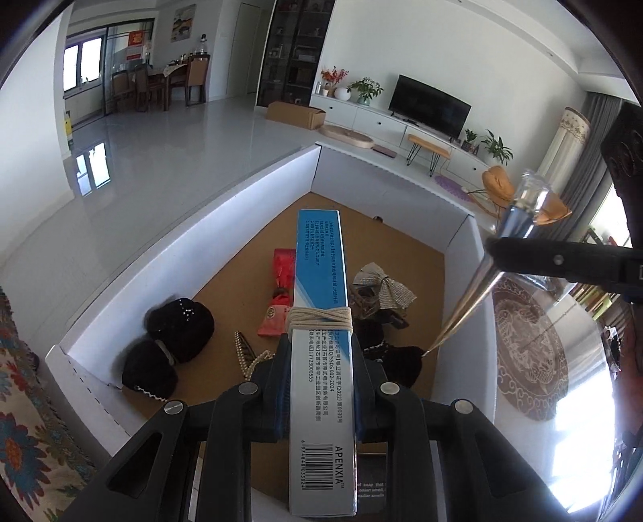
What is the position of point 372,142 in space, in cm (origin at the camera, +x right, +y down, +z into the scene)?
(63.4, -150.1, 237.9)

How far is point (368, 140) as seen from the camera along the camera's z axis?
2.404 meters

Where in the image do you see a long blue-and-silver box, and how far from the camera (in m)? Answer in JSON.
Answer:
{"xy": [320, 375], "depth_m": 0.087}

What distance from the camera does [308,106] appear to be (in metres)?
2.410

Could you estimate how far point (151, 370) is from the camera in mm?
168

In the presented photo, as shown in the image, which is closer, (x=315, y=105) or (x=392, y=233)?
(x=392, y=233)

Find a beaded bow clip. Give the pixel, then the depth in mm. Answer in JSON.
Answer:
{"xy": [386, 289], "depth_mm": 259}

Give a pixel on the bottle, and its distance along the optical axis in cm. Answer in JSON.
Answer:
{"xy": [518, 217], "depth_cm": 9.1}

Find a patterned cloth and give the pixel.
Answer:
[24, 402]

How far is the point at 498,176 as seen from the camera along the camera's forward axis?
167.0cm

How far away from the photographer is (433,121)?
2192mm

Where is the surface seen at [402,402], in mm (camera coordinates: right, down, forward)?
(28, 41, 70)

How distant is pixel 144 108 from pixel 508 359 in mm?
4976

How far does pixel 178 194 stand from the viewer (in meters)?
1.376

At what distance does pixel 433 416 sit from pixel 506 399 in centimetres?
31.6

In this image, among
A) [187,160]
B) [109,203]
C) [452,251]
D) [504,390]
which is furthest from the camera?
[187,160]

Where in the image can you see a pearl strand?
[249, 353]

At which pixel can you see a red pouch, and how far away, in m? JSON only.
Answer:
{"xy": [281, 297], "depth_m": 0.259}

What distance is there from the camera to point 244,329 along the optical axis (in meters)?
0.246

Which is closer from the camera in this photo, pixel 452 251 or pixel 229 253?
pixel 229 253

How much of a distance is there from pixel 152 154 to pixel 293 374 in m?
2.508

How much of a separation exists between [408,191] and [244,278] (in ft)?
1.002

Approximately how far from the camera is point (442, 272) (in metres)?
0.378
